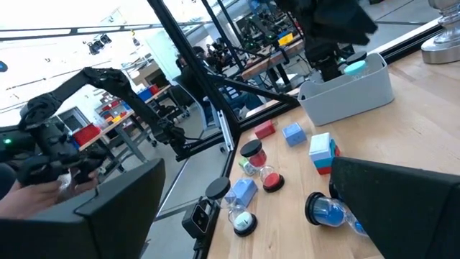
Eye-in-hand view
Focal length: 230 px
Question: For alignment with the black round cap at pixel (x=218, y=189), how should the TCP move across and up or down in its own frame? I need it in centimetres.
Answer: left 2.8 cm, down 17.0 cm

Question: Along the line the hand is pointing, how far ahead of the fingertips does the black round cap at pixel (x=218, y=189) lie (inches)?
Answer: around 8.8 in

